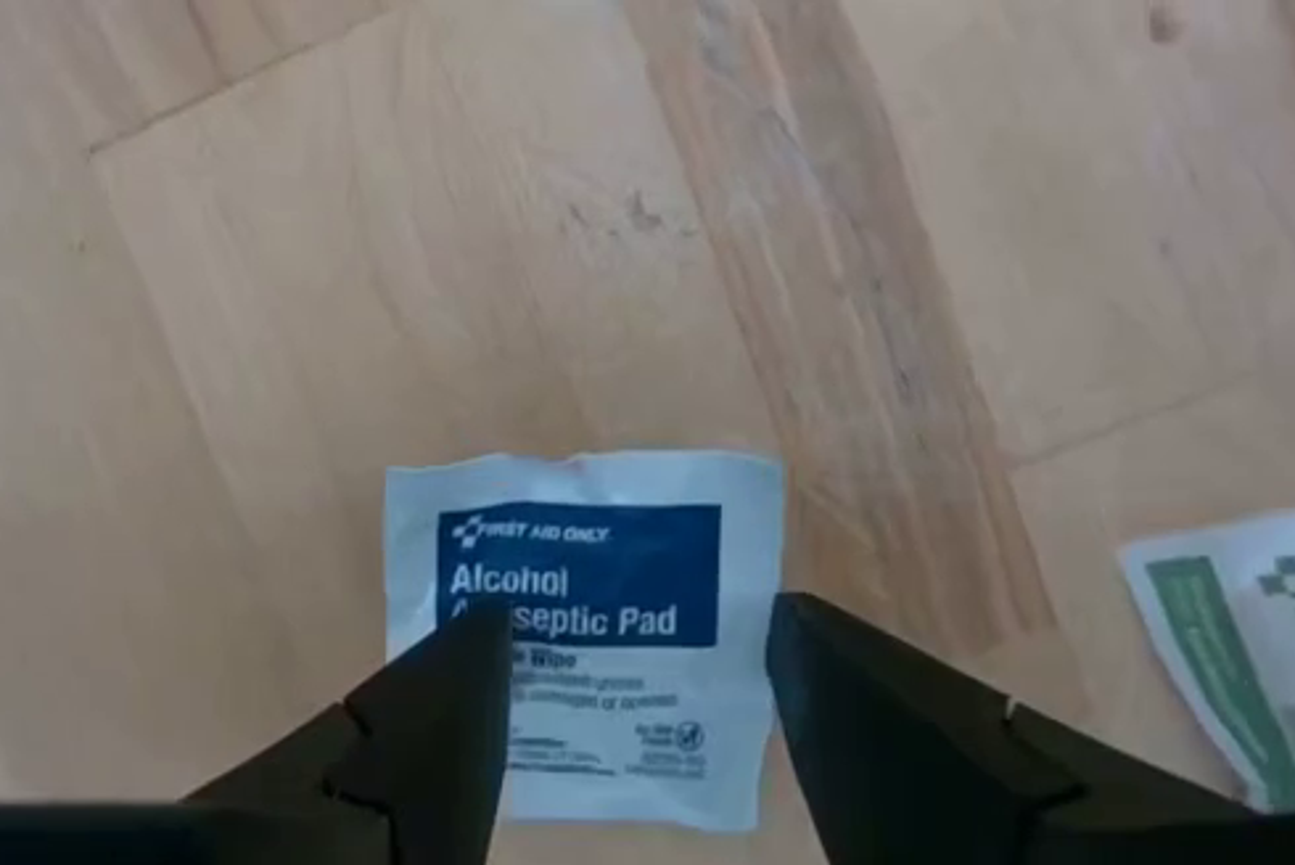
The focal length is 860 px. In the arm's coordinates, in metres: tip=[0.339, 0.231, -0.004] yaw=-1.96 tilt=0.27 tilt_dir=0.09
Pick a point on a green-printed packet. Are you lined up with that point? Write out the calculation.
Green-printed packet: at (1275, 644)
Going straight down, the gripper lands at: (641, 625)
Gap right in the picture ≈ 0.073 m
Gap up in the picture ≈ 0.002 m
Picture right, in the arm's axes = (cos(yaw), sin(yaw)) = (cos(-1.96), sin(-1.96)) = (-0.379, -0.925)
Picture up, in the arm's axes = (-sin(yaw), cos(yaw)) = (0.925, -0.379)
Move = gap right · picture right + gap up · picture up = 0.073 · (-0.379, -0.925) + 0.002 · (0.925, -0.379) = (-0.026, -0.068) m
Goal = tip + move = (0.339, 0.231) + (-0.026, -0.068) = (0.313, 0.163) m
Distance to move = √((-0.026)² + (-0.068)²) = 0.073 m
Lined up (within 0.02 m)? 0.073 ≥ 0.02, so no
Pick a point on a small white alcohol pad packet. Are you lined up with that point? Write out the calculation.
Small white alcohol pad packet: at (582, 636)
Going straight down, the gripper lands at: (641, 625)
Gap right in the picture ≈ -0.007 m
Gap up in the picture ≈ -0.001 m
Picture right, in the arm's axes = (cos(yaw), sin(yaw)) = (cos(-1.96), sin(-1.96)) = (-0.379, -0.925)
Picture up, in the arm's axes = (-sin(yaw), cos(yaw)) = (0.925, -0.379)
Move = gap right · picture right + gap up · picture up = -0.007 · (-0.379, -0.925) + (-0.001) · (0.925, -0.379) = (0.002, 0.007) m
Goal = tip + move = (0.339, 0.231) + (0.002, 0.007) = (0.341, 0.238) m
Distance to move = √(0.002² + 0.007²) = 0.007 m
Lined up (within 0.02 m)? 0.007 < 0.02, so yes
